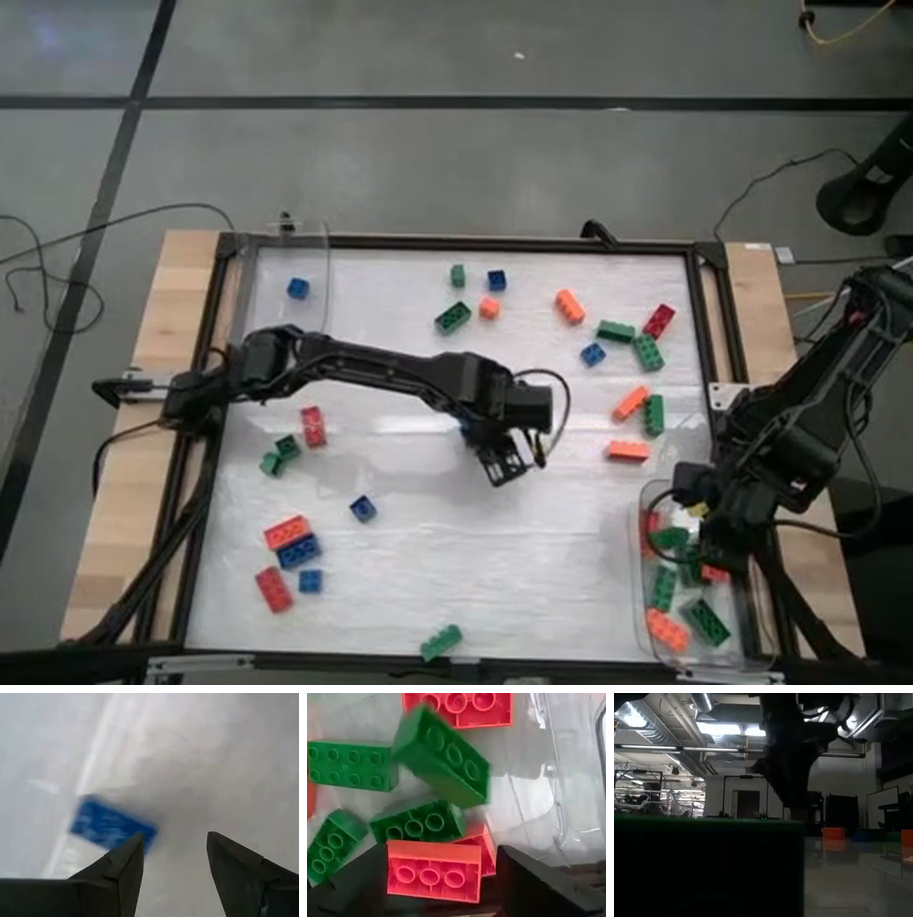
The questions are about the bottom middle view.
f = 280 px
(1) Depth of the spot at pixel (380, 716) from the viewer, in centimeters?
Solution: 20.6 cm
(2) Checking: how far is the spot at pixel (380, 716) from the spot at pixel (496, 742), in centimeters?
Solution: 8.7 cm
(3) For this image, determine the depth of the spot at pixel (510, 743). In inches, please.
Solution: 7.9 in
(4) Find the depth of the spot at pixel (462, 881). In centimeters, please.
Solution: 18.8 cm
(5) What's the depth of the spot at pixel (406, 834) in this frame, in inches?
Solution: 7.9 in
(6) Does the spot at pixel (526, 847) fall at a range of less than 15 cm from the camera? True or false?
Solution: False
